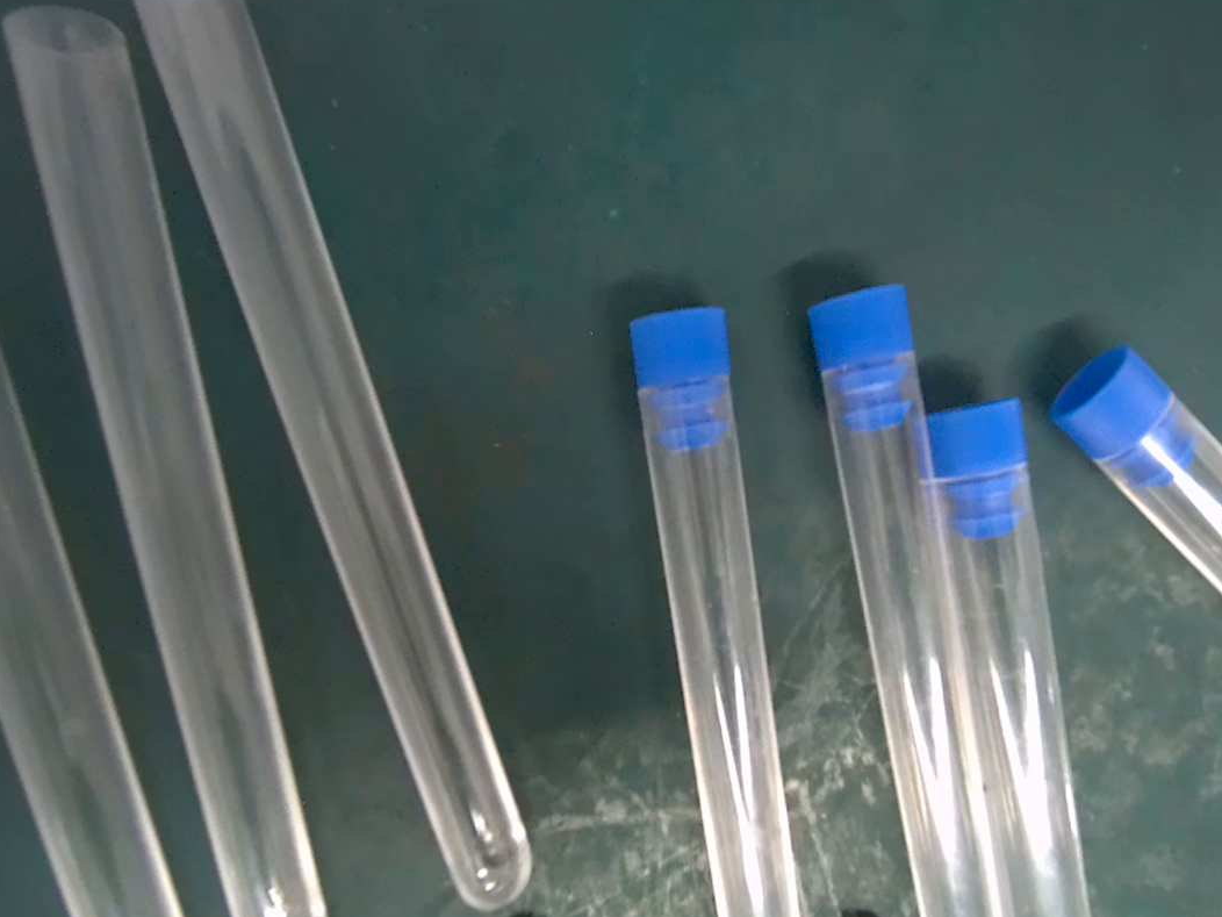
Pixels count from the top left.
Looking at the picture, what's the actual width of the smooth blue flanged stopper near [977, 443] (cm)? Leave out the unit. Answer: 1.4
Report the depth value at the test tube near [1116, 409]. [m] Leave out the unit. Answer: 0.125
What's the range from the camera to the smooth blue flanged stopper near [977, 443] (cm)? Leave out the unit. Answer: 12.7
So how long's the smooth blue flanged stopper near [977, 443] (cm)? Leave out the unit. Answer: 2.2
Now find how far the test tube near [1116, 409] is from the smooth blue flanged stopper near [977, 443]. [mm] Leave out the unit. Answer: 22
